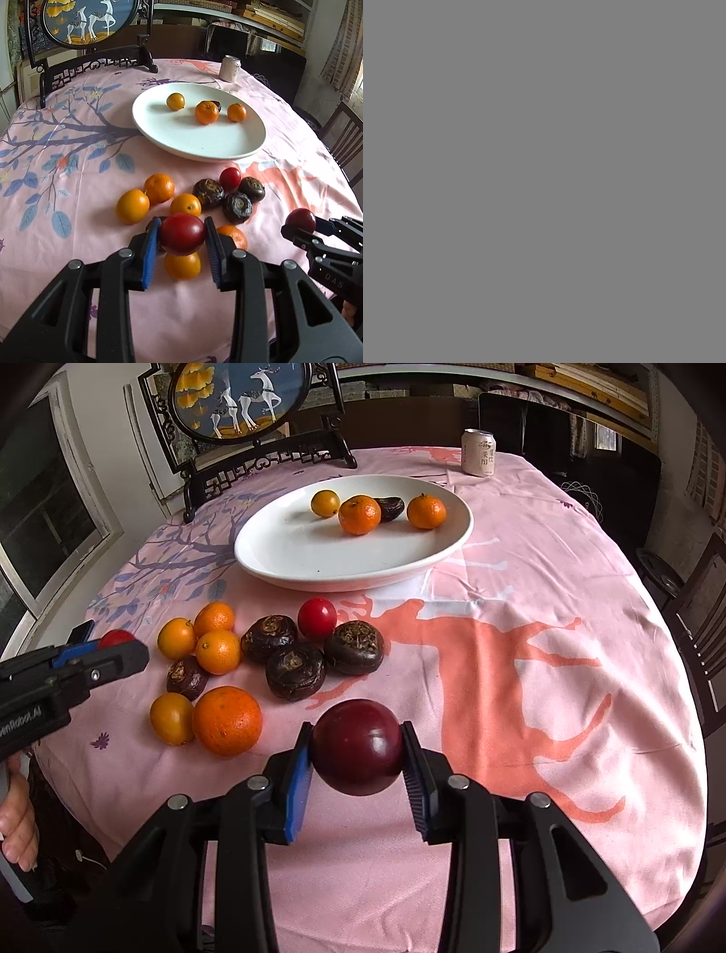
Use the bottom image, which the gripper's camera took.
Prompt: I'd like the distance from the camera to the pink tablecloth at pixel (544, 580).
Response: 8.5 inches.

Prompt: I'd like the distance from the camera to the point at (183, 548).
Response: 15.1 inches.

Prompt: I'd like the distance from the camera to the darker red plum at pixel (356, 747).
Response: 3.7 inches.

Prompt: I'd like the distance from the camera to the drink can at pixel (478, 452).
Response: 14.1 inches.

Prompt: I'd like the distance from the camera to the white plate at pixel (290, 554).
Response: 11.0 inches.

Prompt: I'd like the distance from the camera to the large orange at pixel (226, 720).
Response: 5.7 inches.

